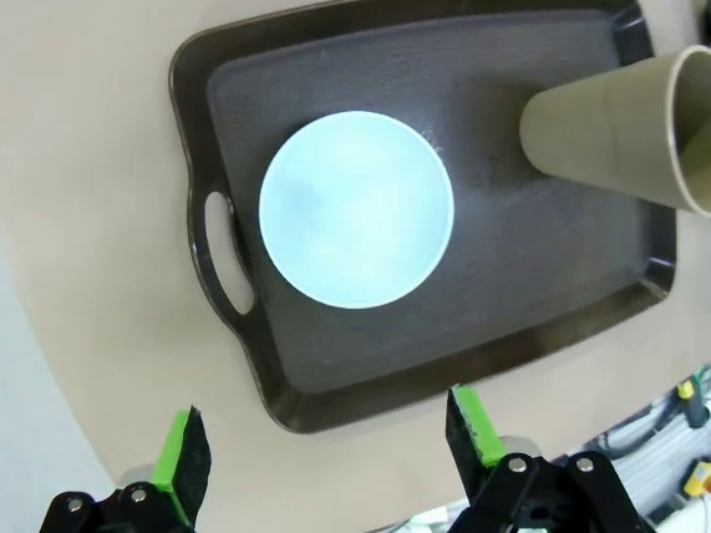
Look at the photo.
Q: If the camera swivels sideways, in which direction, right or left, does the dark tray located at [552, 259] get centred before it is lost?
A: right
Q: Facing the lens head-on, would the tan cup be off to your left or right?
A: left
